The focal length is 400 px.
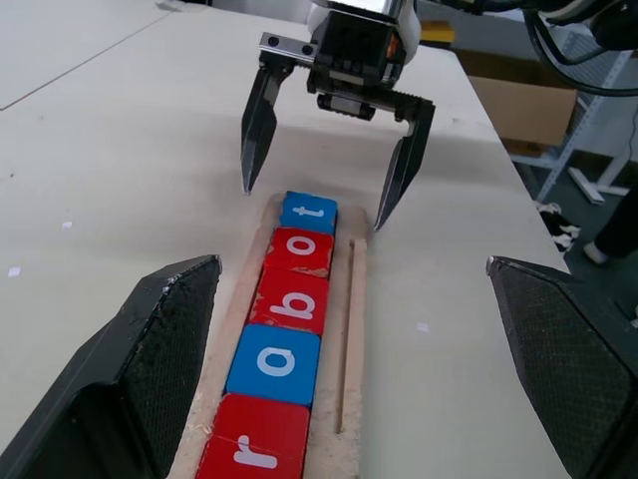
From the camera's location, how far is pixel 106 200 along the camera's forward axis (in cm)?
21.6

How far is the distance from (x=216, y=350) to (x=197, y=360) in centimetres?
7.7

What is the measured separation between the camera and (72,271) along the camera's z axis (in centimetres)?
17.6

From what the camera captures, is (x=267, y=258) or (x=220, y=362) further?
(x=267, y=258)

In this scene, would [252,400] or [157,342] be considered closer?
[157,342]

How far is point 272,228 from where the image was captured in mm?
220

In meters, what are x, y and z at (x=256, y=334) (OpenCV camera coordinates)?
(-0.026, 0.039, 0.165)

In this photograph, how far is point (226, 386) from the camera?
5.77 inches

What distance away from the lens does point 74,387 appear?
0.055 metres

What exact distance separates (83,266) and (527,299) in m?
0.180

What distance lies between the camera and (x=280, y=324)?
0.169m

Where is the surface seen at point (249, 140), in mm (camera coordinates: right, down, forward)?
(-39, -58, 223)

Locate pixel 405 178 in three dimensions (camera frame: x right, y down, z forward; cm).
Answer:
(4.7, -3.5, 21.3)

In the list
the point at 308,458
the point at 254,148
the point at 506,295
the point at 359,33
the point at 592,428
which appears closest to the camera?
the point at 592,428

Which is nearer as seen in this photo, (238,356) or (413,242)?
(238,356)

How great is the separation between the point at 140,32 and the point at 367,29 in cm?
34.9

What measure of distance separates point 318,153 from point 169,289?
0.769 ft

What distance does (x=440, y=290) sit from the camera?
0.208m

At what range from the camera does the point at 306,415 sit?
0.143 m

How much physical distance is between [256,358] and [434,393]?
2.95 inches

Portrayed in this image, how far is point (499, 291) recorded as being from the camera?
98mm

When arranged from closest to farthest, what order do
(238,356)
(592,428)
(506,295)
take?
(592,428) < (506,295) < (238,356)

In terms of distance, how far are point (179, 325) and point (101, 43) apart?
0.418 meters
